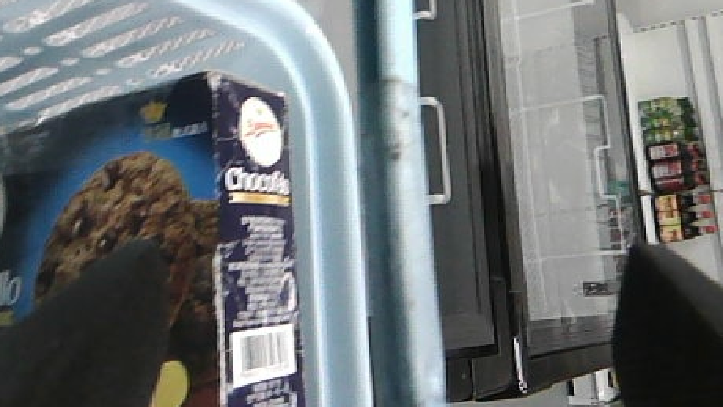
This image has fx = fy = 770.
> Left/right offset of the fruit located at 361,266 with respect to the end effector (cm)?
not found
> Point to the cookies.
258,275
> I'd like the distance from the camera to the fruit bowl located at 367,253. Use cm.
not in this picture
